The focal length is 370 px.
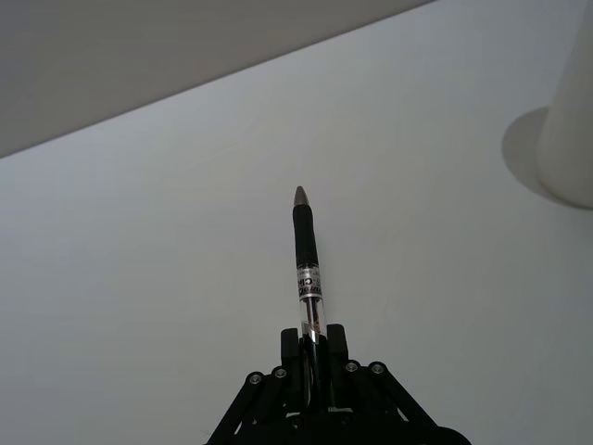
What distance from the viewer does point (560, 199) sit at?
0.739 feet

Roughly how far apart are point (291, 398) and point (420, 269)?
10.7 cm

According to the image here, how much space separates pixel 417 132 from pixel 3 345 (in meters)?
0.32

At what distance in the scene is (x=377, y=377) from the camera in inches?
5.72

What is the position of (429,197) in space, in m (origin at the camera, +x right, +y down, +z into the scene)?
(0.086, -0.012, 0.238)

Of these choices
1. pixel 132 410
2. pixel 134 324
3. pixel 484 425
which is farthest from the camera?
pixel 134 324

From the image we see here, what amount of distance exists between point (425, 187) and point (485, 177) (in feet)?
0.13

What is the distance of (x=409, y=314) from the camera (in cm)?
19.7

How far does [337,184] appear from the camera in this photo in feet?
0.84

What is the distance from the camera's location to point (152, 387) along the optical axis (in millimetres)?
199

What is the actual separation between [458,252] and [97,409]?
22.0 centimetres

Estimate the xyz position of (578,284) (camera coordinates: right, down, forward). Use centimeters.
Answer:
(15.2, 3.6, 19.6)

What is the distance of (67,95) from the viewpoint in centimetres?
30.8

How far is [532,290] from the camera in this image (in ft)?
0.64

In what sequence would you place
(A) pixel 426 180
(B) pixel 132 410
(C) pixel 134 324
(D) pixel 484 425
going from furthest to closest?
1. (A) pixel 426 180
2. (C) pixel 134 324
3. (B) pixel 132 410
4. (D) pixel 484 425

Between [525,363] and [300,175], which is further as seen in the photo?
[300,175]

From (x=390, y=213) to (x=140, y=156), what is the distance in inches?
8.31

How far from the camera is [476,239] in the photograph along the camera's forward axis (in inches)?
8.53

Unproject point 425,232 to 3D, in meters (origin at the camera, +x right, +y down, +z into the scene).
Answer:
(0.078, 0.009, 0.223)

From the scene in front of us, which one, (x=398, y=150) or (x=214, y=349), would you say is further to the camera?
(x=398, y=150)

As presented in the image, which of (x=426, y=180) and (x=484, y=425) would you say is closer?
(x=484, y=425)

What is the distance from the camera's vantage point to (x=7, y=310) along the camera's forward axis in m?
0.24

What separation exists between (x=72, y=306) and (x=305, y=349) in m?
0.17
